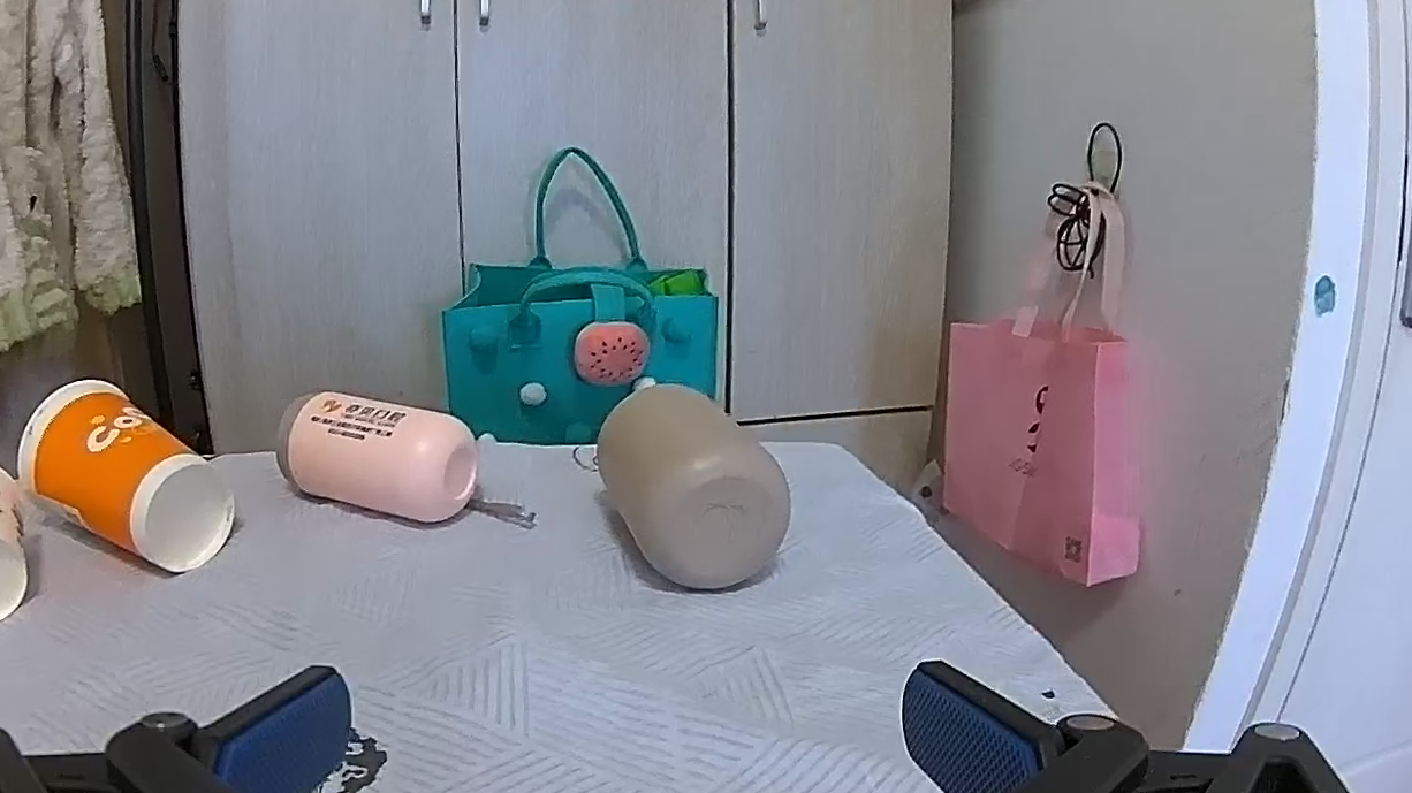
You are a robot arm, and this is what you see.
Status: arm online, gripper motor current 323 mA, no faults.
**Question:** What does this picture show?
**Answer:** Cups and rounded containers lie on a pale covered table in front of a gripper, with a teal bag behind them, a pink bag hanging on the wall and cupboards in the background.

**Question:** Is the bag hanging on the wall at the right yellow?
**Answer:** No, the bag hanging on the wall is pink.

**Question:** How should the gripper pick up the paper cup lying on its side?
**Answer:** Gently, without crushing its sides.

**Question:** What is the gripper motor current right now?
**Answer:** 323 mA

**Question:** Farther one, the teal felt bag near (579, 363) or the taupe cup near (692, 495)?
**Answer:** Looks like the teal felt bag.

